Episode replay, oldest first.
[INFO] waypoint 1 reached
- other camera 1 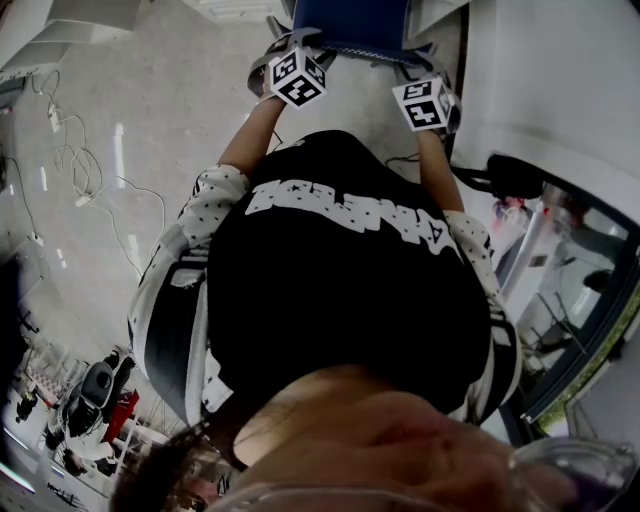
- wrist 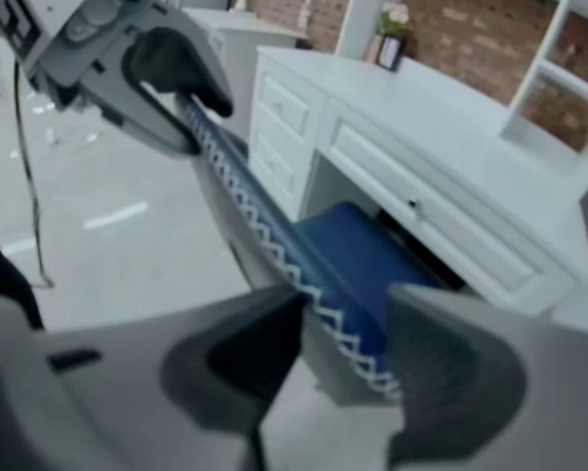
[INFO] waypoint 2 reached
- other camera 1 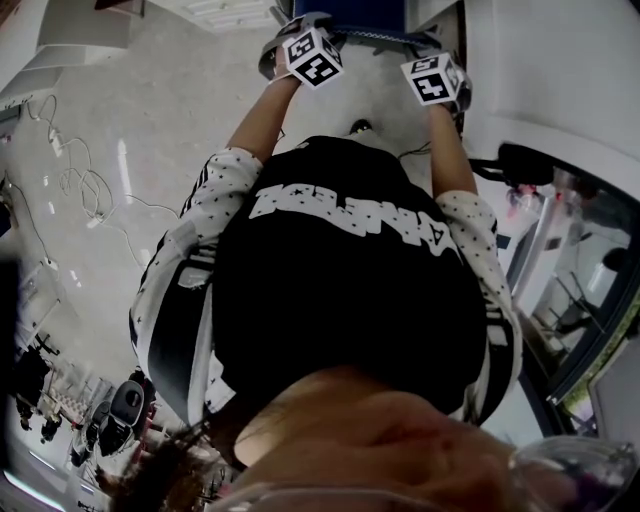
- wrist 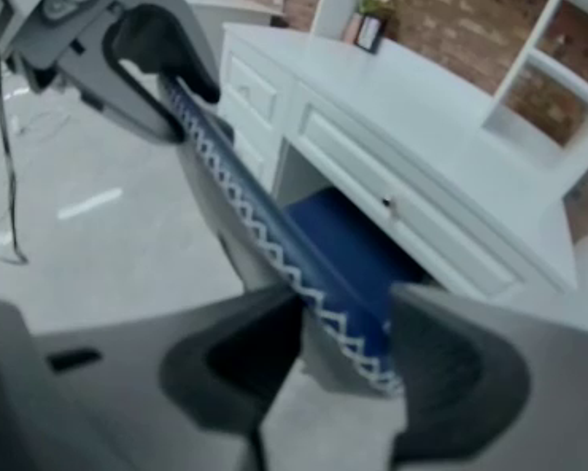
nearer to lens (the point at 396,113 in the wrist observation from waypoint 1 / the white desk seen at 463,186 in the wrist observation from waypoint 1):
the white desk seen at 463,186 in the wrist observation from waypoint 1
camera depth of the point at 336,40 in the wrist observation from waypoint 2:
75 centimetres
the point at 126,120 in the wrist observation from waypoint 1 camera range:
14 centimetres
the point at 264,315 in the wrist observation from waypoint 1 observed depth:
9 centimetres
